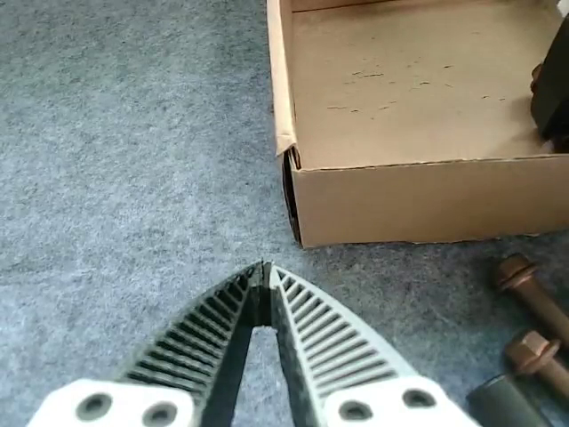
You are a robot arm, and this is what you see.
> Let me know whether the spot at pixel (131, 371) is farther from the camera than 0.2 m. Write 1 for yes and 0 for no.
0
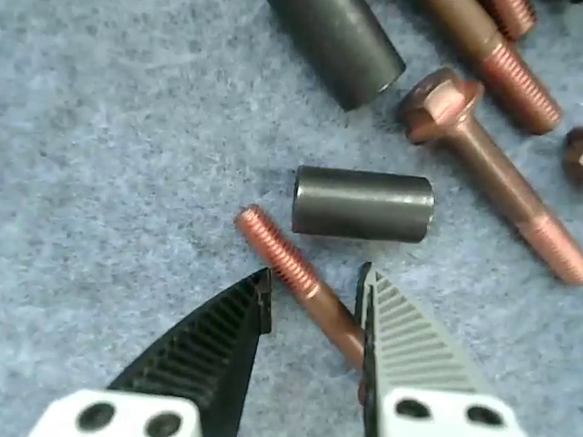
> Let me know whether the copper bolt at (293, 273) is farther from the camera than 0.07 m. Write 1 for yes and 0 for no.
1
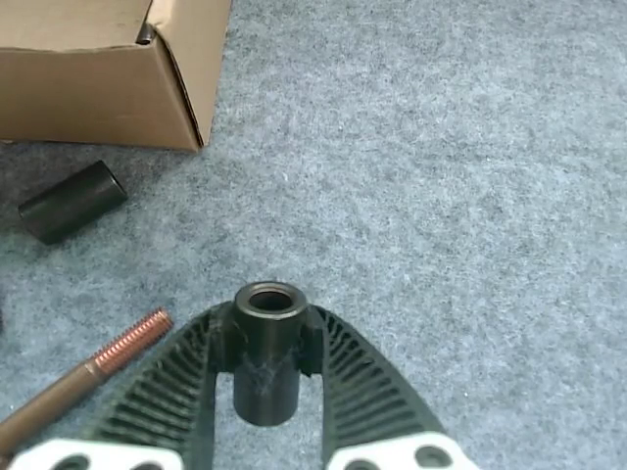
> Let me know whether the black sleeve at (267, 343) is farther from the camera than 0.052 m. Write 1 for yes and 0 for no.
1
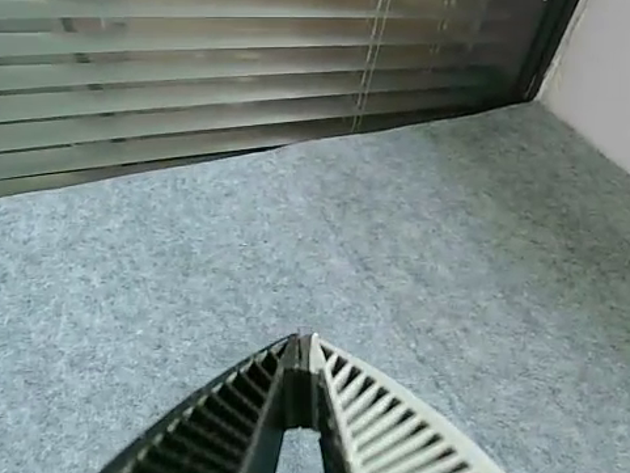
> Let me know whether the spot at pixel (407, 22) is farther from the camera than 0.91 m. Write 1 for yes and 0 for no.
0
